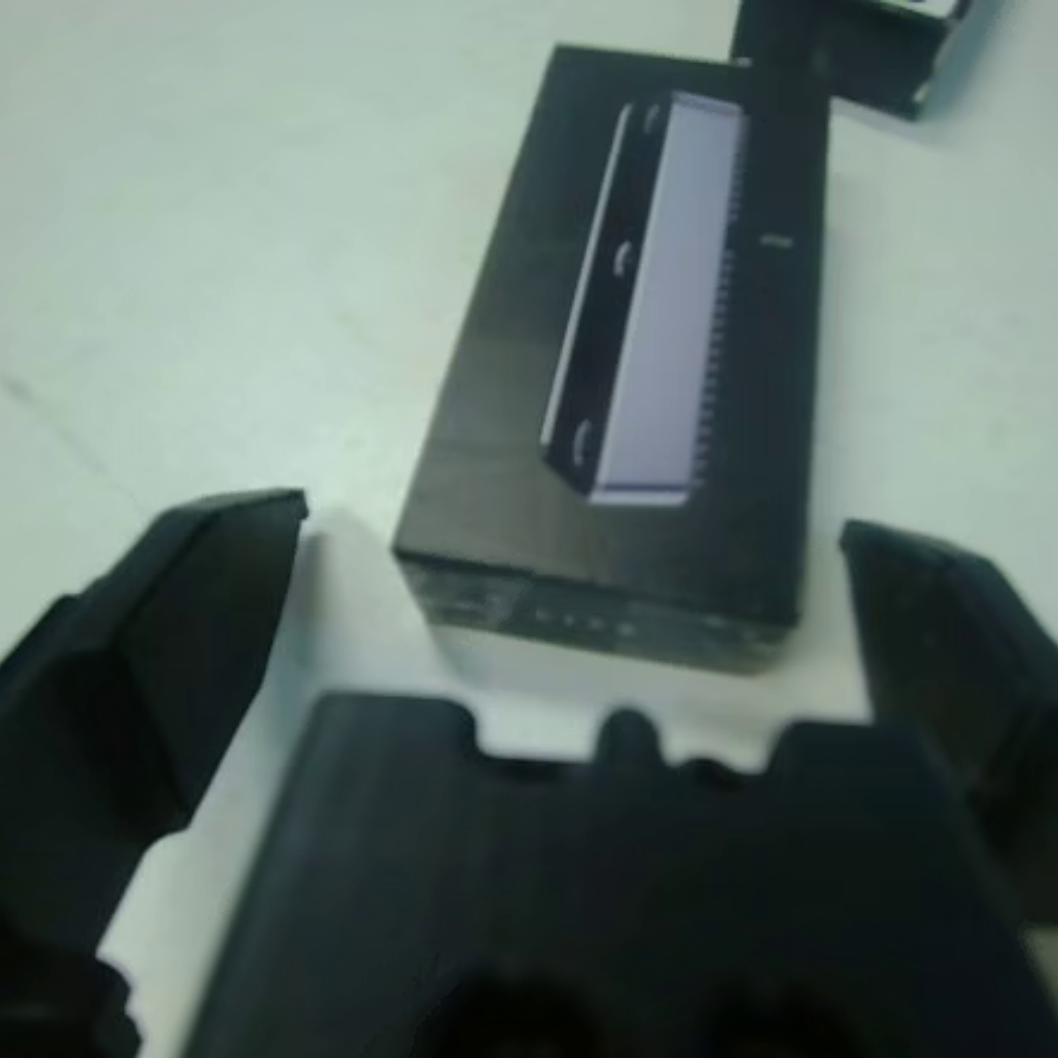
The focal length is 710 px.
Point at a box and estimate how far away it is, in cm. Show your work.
Pixel: (609, 489)
Opposite edges: (464, 325), (811, 382)
Size in pixels = sqrt((811 - 464)^2 + (382 - 325)^2) = 352 px
Physical size ≈ 5.3 cm
Depth = focal length * physical size / size in pixels = 710 * 5.3 / 352 = 10.7 cm
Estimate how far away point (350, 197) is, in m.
0.153
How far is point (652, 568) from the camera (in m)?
0.094
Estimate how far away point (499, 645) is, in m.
0.112
